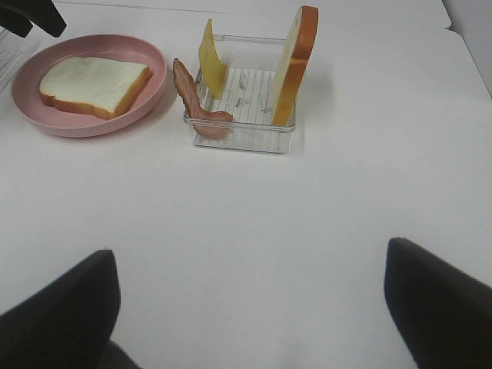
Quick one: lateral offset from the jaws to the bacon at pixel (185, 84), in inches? That's 2.5 in left.
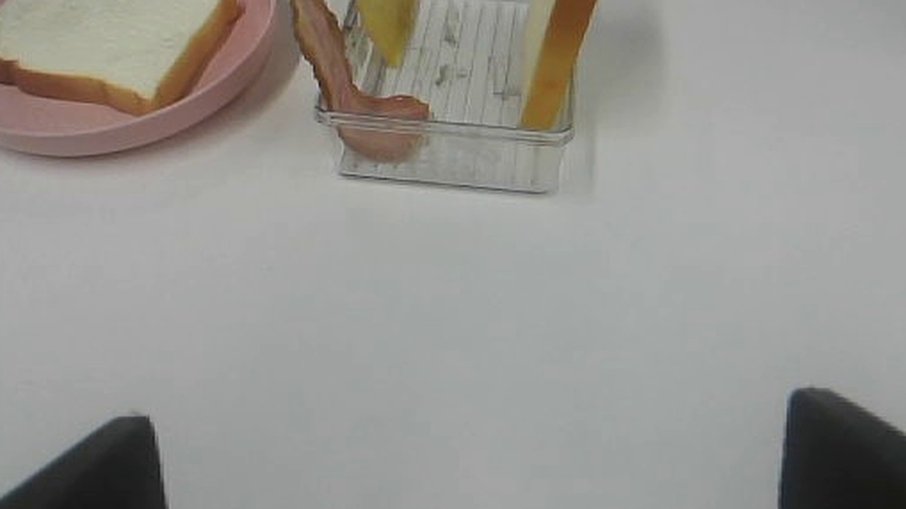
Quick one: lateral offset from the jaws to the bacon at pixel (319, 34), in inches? That's 2.5 in left.
